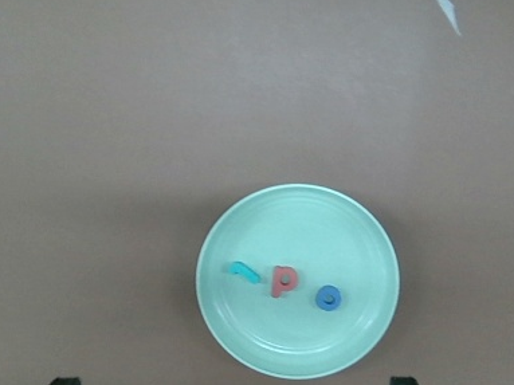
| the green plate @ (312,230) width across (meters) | 0.197 |
